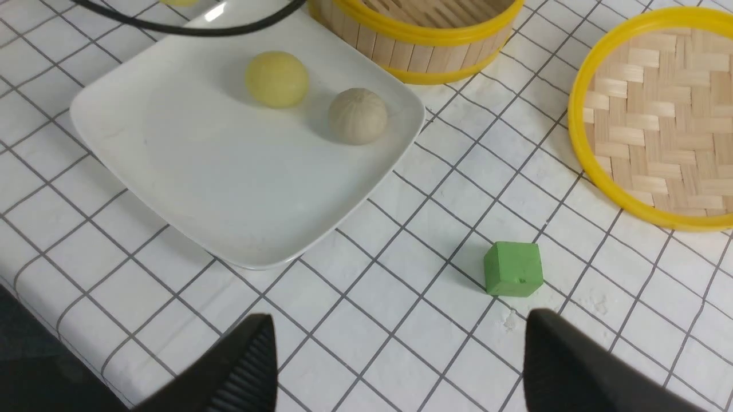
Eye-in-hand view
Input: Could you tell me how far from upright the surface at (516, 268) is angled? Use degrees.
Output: 86 deg
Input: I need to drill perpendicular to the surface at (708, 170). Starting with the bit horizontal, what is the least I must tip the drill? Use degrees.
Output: 73 deg
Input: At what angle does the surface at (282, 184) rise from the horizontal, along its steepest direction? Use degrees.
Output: 1 deg
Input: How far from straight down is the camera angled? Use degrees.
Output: 30 deg
